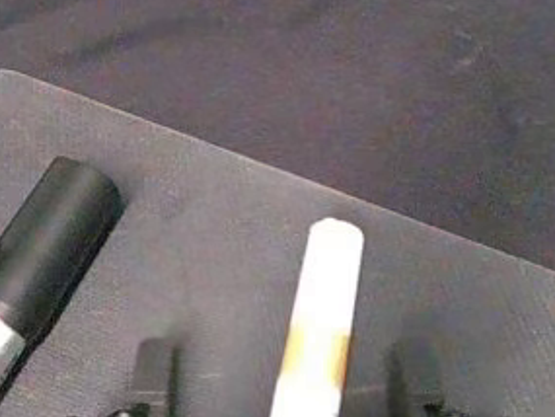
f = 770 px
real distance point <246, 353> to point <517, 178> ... 9.4 cm
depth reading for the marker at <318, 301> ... 18.8 cm
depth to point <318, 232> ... 20.1 cm
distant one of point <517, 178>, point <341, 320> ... Point <517, 178>
